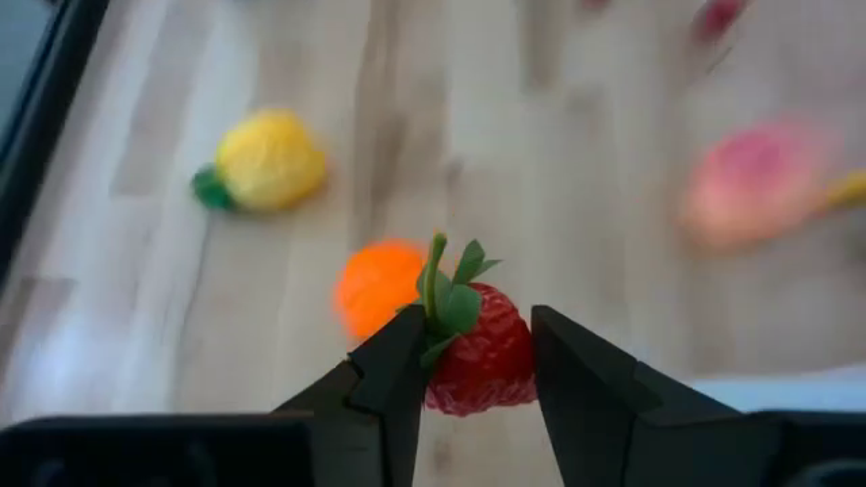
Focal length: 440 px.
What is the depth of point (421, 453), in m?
0.20
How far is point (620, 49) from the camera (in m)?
0.26
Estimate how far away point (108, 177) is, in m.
0.28
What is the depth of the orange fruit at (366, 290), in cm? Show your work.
Physical size ≈ 4.9 cm
Opposite edges: (338, 314), (420, 247)
Size in the image = √((420 - 338)² + (314 - 247)²) = 106 px
Distance from the camera = focal length × physical size / size in the image = 440 × 4.9 / 106 = 20.3 cm
